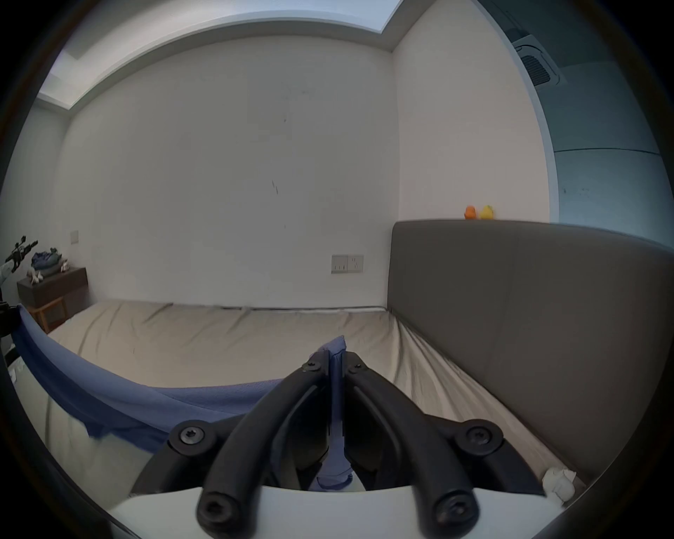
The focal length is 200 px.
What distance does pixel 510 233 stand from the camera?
376 mm

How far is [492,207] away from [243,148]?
1.124 m

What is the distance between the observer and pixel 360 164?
0.982 m

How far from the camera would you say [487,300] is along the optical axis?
458mm

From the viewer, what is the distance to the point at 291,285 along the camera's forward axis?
1048mm

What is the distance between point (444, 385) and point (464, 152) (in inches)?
31.75

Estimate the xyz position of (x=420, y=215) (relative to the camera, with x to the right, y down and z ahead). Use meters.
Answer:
(0.402, -0.259, 0.882)

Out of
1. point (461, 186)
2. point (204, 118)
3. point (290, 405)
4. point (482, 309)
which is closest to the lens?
point (290, 405)

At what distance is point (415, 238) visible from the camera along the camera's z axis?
841 millimetres

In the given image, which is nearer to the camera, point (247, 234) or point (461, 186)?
point (461, 186)

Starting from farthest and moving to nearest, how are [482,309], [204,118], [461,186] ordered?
[204,118], [461,186], [482,309]

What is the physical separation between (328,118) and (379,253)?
818mm

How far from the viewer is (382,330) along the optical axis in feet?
2.840

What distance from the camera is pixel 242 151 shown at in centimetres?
84.3

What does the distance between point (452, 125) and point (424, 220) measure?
1.428 feet

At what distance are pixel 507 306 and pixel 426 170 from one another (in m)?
0.700

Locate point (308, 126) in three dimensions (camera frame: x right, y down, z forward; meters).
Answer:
(-0.151, -0.764, 0.882)

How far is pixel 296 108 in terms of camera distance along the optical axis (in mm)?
841

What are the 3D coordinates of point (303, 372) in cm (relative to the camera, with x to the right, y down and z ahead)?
(-1.6, 4.9, 8.6)

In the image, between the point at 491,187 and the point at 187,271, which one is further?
the point at 187,271

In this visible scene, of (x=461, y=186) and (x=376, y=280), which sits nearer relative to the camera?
(x=461, y=186)

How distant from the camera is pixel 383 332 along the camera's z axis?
0.845 meters

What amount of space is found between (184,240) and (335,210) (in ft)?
2.770
